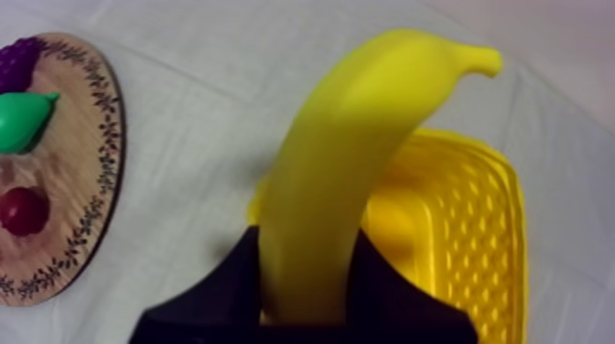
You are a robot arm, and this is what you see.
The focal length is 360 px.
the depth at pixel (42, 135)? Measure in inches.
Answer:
11.3 inches
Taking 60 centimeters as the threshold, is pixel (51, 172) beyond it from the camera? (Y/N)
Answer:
N
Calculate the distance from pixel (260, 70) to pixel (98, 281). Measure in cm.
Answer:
24.9 centimeters
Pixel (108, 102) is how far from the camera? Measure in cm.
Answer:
28.9 centimeters
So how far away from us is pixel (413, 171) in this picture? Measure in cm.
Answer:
27.6 centimeters
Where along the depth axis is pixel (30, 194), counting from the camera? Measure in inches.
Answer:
9.9 inches
